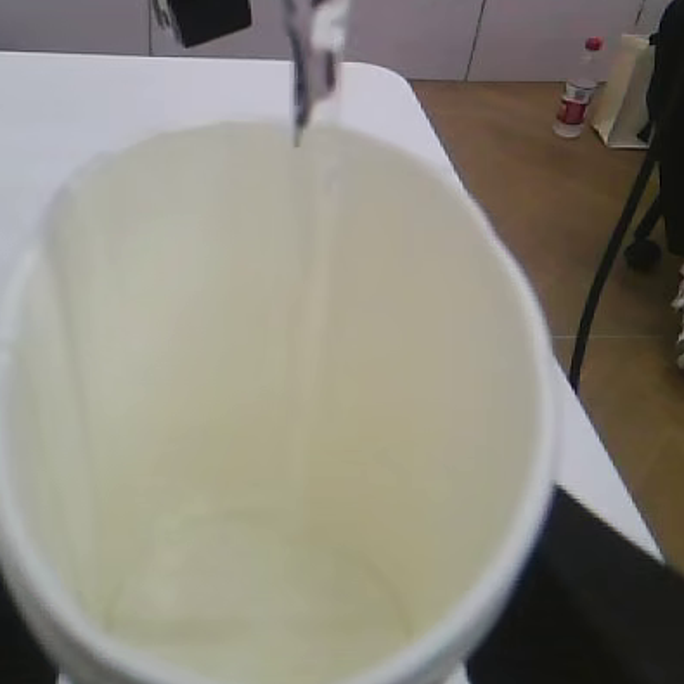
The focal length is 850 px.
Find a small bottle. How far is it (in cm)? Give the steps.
Position in the image: (580, 87)
Opposite edges: (565, 138), (595, 38)
Size in pixels = sqrt((595 - 565)^2 + (138 - 38)^2) = 104 px
Physical size ≈ 26.0 cm
Distance from the camera = focal length * physical size / size in pixels = 850 * 26.0 / 104 = 212.5 cm
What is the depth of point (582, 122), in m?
2.17
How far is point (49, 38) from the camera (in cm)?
206.1
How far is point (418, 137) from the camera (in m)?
0.44
